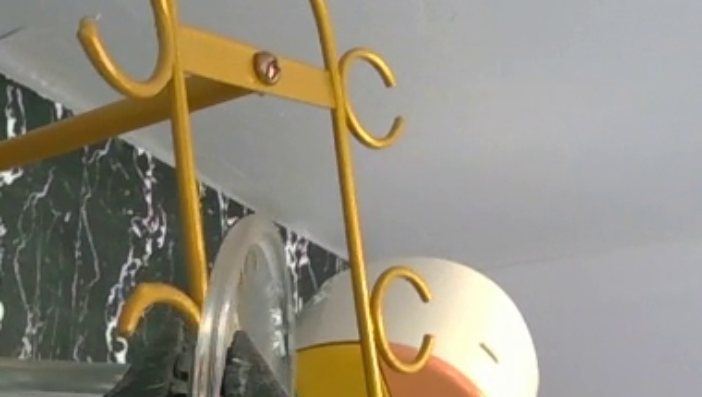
**Question:** Of pixel (553,307) and pixel (486,111), is the latter farther from the camera? Return a boolean.
**Answer:** false

**Question:** how far between pixel (26,292) and pixel (580,126)
**Answer:** roughly 50.0 cm

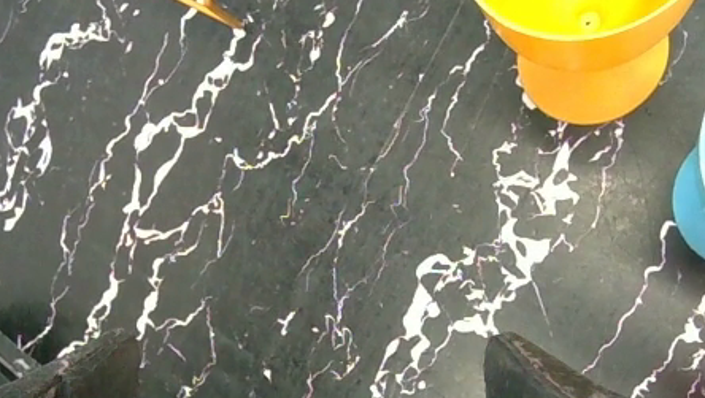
**Question:** Of pixel (383,362) and pixel (46,279), is the latter farther from the camera? Return a boolean.
**Answer:** true

**Question:** how far between pixel (634,300) and pixel (570,26)
**Answer:** roughly 14.1 cm

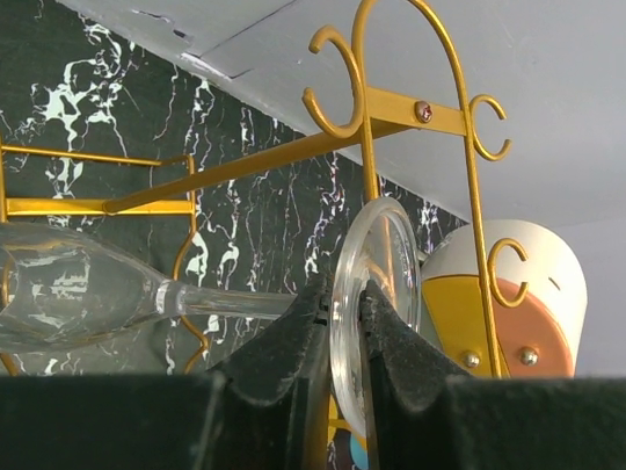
**Question:** Of pixel (370,118) and pixel (293,447), is the latter farther from the camera? Return a boolean.
**Answer:** false

**Question:** how far between pixel (579,89) and pixel (370,118)
**Answer:** roughly 47.0 cm

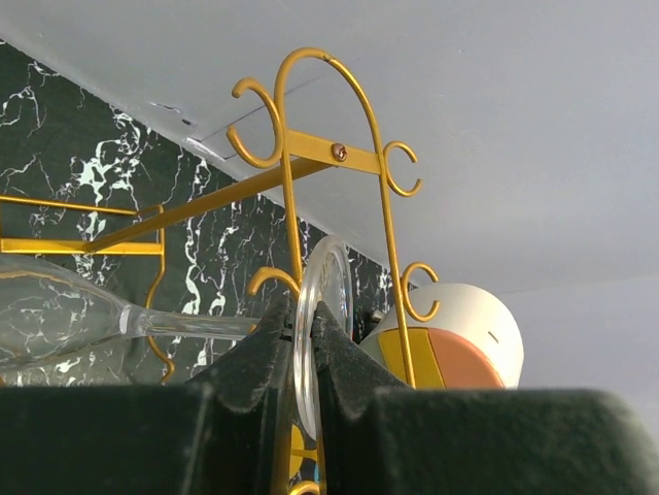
**Question:** Of pixel (407,50) and pixel (517,316), is the latter farther from the camera? Return a boolean.
**Answer:** true

**Question:** how far between pixel (96,188) and pixel (204,113)
**Answer:** roughly 15.6 cm

